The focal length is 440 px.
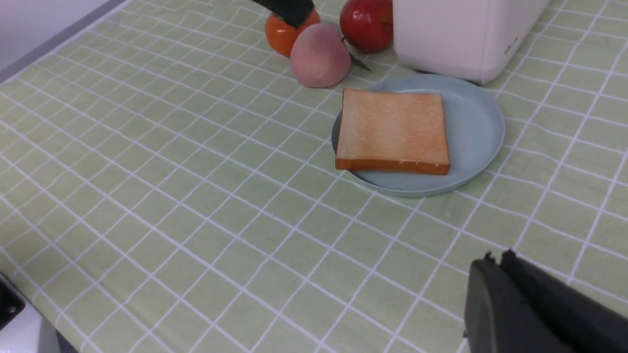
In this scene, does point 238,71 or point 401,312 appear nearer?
point 401,312

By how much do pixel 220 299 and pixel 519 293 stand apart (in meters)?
0.371

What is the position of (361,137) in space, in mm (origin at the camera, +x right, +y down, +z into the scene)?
(41, -51, 479)

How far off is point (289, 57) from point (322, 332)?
0.424m

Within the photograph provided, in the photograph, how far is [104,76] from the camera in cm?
76.1

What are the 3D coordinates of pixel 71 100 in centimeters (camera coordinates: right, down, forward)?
(-41.0, -13.7, 72.9)

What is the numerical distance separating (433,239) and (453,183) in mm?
62

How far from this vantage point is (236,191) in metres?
0.514

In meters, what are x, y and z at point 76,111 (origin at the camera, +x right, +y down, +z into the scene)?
(-0.388, -0.115, 0.704)

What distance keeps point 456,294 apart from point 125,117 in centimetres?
53.1

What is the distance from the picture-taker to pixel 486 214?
0.425 m

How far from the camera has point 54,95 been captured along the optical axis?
0.752m

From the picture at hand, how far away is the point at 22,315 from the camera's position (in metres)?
0.457

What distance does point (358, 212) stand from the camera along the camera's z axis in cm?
45.9

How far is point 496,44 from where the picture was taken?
480mm

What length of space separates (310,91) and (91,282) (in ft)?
1.160

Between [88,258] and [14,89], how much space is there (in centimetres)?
49.4

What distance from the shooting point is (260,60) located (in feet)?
2.262

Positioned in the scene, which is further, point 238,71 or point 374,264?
point 238,71

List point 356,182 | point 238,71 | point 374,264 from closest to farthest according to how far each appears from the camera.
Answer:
point 374,264 → point 356,182 → point 238,71

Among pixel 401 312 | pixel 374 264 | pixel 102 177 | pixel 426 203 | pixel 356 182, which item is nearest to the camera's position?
pixel 401 312

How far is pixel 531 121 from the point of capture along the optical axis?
49.1 centimetres
